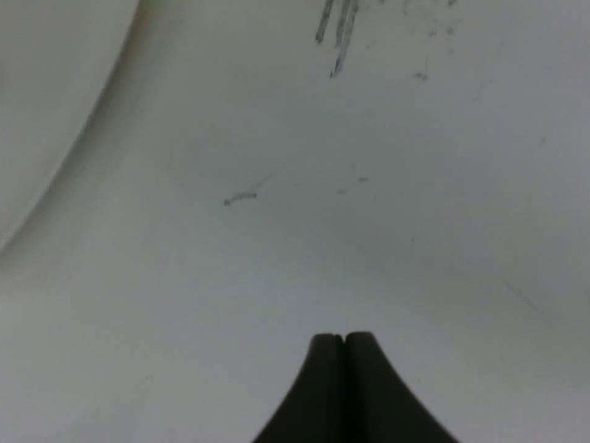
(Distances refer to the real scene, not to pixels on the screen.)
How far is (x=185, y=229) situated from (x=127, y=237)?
0.087ft

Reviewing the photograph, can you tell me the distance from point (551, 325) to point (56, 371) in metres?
0.23

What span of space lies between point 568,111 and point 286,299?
0.18 meters

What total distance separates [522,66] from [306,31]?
0.390ft

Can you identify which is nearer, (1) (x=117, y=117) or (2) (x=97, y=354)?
(2) (x=97, y=354)

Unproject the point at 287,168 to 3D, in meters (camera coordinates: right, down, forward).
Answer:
(-0.004, -0.027, 0.279)

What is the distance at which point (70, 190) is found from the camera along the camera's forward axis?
0.888ft

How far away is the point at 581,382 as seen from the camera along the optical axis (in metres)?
0.25

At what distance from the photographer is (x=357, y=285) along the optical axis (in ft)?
0.86

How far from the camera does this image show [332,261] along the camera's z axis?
0.27 metres

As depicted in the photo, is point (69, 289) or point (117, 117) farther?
point (117, 117)

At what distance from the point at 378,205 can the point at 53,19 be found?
0.19 metres

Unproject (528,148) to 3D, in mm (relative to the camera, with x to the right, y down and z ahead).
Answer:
(122, -38, 287)

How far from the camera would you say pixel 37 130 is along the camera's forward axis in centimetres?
27.5

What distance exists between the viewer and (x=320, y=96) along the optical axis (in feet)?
0.96

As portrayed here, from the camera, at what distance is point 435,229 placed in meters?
0.27

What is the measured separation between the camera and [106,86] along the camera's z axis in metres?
0.29

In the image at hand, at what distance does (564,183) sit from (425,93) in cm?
8.5

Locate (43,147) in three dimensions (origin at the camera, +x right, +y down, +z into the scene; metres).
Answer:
(-0.119, -0.035, 0.272)

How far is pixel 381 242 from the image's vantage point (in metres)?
0.27

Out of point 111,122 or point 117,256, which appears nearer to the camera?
point 117,256
